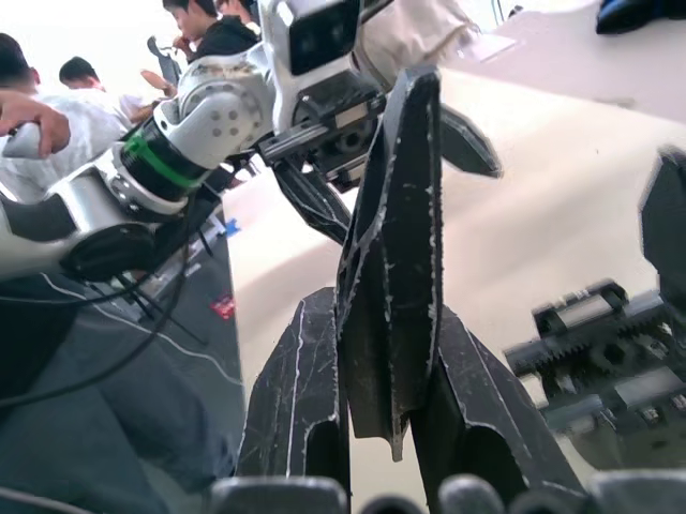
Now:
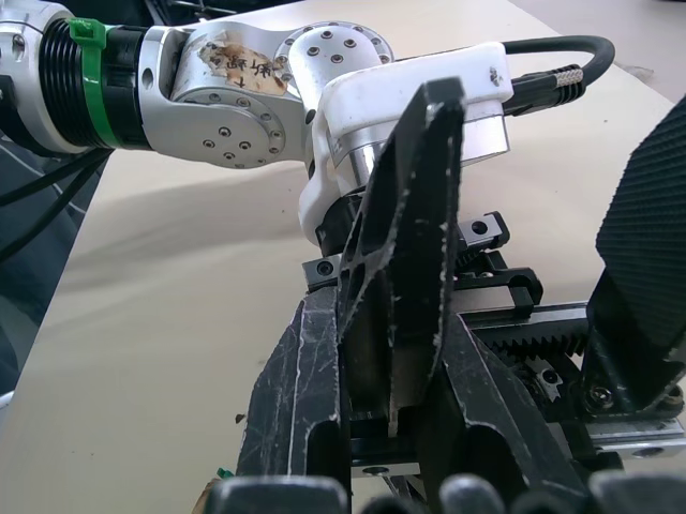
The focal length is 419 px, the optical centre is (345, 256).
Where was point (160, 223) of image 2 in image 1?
hidden
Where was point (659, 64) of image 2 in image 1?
[638, 85]
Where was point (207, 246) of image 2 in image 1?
hidden
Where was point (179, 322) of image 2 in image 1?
hidden
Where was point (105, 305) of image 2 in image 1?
hidden
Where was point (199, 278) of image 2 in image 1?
hidden
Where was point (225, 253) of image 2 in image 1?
hidden
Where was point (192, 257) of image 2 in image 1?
hidden
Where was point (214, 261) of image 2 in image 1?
hidden
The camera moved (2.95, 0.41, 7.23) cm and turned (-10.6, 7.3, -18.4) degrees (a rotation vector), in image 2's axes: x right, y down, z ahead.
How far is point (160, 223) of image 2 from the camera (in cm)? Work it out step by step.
In image 1: hidden, so can't triangulate
Depth by eye ≈ 26.3 cm
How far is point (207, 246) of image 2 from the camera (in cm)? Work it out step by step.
In image 1: hidden, so can't triangulate
Depth by eye ≈ 24.3 cm
